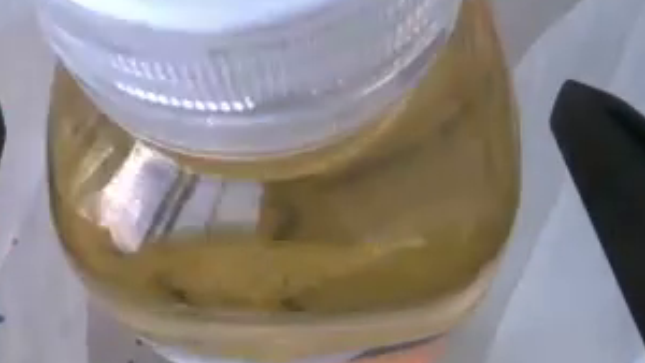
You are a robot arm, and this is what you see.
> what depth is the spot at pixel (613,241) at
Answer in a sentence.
Along the camera's viewing axis, the spot at pixel (613,241) is 108 millimetres out.
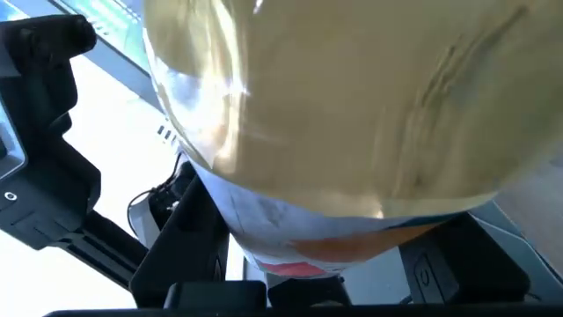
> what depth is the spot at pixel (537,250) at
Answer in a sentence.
Along the camera's viewing axis, the spot at pixel (537,250) is 897 millimetres out.
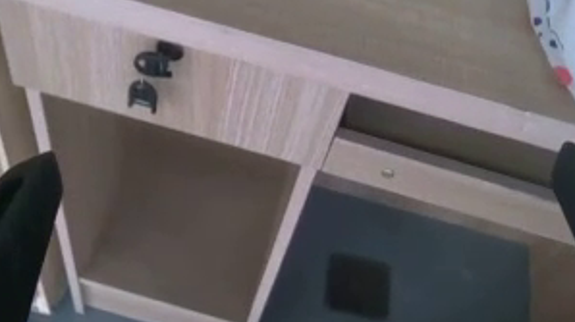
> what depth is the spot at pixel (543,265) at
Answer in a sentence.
Along the camera's viewing axis, the spot at pixel (543,265) is 1195 millimetres out.
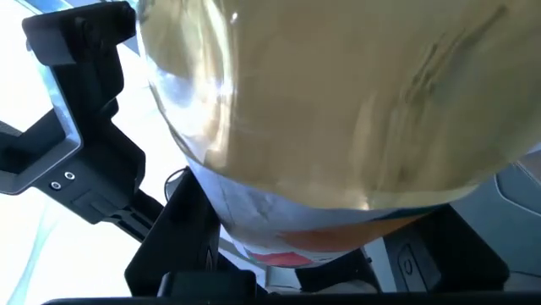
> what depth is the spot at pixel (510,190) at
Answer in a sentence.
Along the camera's viewing axis, the spot at pixel (510,190) is 1068 millimetres out.
